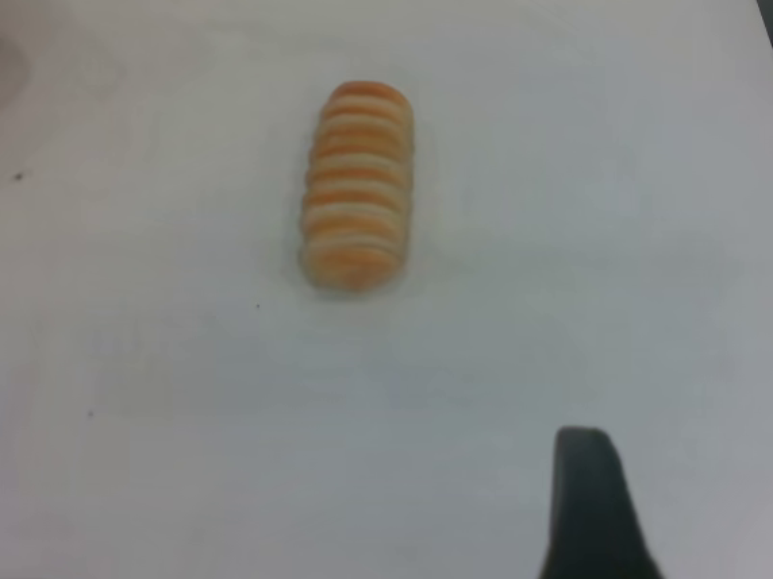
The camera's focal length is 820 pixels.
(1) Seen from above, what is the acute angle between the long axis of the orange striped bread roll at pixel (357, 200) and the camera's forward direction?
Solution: roughly 0°
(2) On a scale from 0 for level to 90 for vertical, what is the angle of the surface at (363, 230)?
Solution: roughly 8°
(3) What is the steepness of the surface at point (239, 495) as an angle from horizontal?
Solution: roughly 0°
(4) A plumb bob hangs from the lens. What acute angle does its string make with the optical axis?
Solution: roughly 31°
